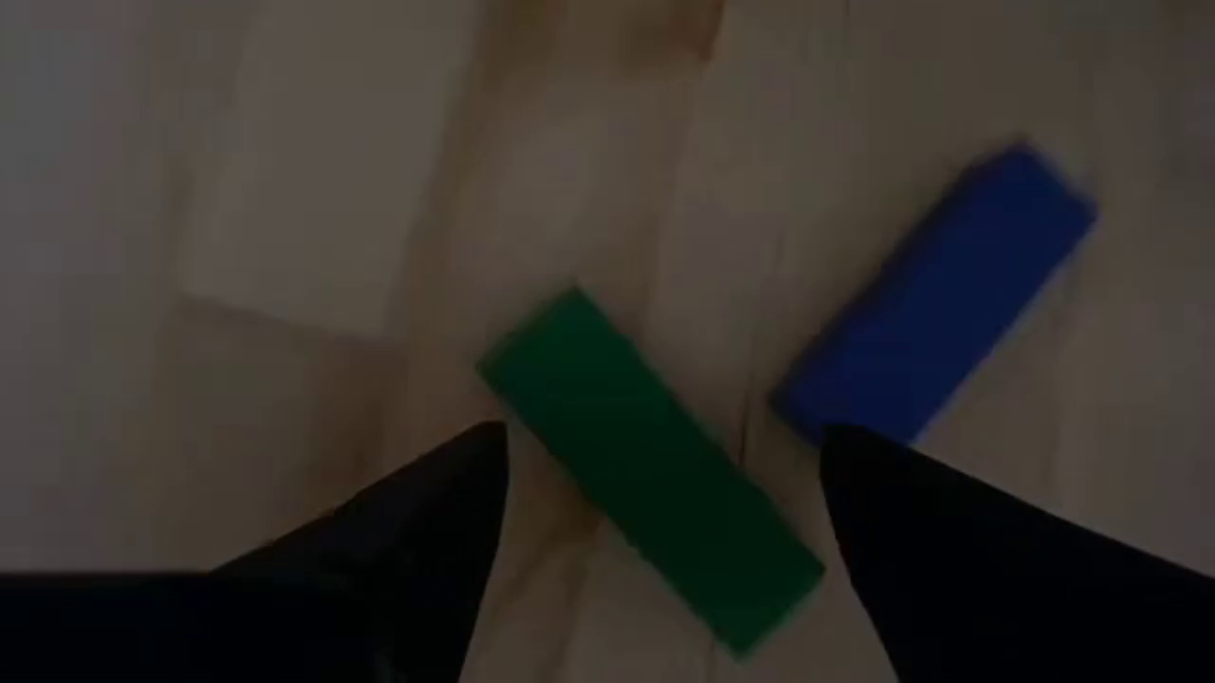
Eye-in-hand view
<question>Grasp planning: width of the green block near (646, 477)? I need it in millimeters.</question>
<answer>24 millimeters</answer>
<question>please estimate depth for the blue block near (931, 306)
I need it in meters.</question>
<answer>0.122 meters</answer>
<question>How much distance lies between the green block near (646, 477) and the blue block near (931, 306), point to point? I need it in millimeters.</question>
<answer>66 millimeters</answer>
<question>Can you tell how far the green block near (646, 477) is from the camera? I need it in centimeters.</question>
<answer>11.6 centimeters</answer>
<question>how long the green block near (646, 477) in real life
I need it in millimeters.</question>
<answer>76 millimeters</answer>
